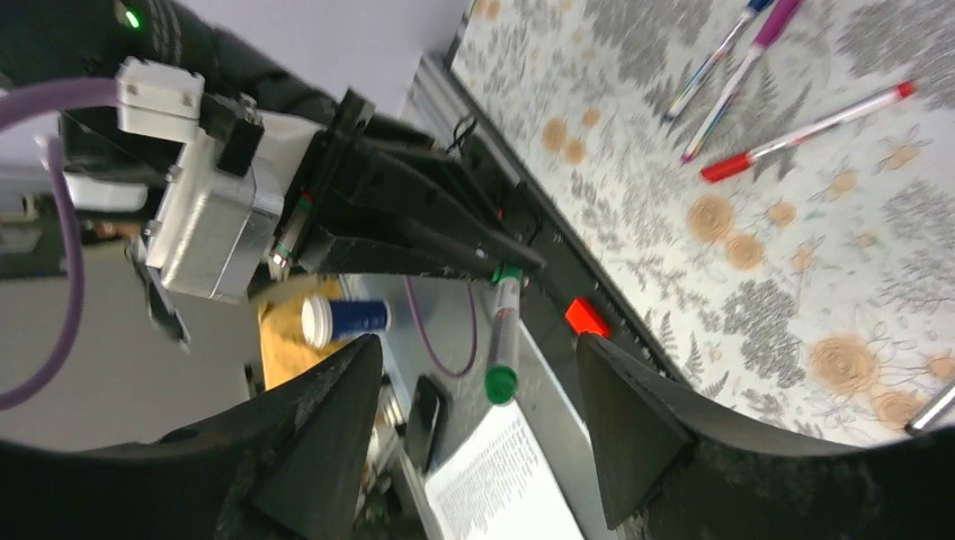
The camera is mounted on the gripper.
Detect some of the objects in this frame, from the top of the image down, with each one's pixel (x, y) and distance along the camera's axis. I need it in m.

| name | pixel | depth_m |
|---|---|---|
| blue marker | [724, 47] | 0.391 |
| purple marker | [730, 92] | 0.387 |
| red plastic object | [741, 162] | 0.383 |
| red marker | [739, 163] | 0.384 |
| black smartphone | [428, 413] | 0.794 |
| white paper | [500, 484] | 0.657 |

